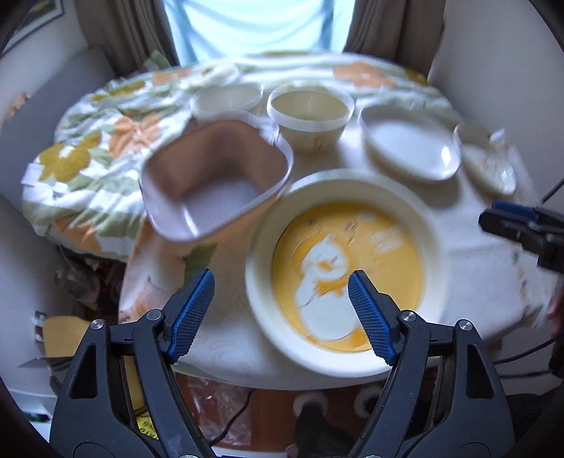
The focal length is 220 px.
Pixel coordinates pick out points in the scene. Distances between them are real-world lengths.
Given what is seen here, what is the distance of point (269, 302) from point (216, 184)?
16.9 centimetres

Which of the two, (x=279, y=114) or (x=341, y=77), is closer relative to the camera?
(x=279, y=114)

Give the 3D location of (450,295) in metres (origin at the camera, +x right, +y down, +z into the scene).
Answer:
(0.197, 0.093, 0.185)

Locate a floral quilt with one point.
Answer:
[88, 152]

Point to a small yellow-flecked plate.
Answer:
(488,162)

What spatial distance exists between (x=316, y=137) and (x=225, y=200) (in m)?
0.137

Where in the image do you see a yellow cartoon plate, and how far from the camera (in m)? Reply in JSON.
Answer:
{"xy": [343, 277], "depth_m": 0.199}

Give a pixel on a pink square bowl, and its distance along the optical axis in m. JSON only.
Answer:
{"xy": [215, 183], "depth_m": 0.278}

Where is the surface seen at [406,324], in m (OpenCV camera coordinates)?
(0.047, 0.041, 0.066)

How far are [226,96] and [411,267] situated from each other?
1.219 ft

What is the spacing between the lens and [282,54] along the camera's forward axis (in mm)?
872

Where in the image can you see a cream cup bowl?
[310,116]

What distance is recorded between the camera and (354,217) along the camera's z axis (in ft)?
0.756

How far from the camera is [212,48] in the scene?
1.048m

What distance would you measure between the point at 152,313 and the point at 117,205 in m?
0.588

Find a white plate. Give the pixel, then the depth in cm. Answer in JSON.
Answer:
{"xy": [411, 148], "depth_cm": 30.6}

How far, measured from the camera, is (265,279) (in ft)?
0.650

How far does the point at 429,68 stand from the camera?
0.893 metres

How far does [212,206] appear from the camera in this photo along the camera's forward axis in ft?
0.856

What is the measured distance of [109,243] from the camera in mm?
477

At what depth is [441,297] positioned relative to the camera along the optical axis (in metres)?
0.162

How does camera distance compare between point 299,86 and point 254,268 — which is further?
point 299,86

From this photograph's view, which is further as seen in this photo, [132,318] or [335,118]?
[335,118]
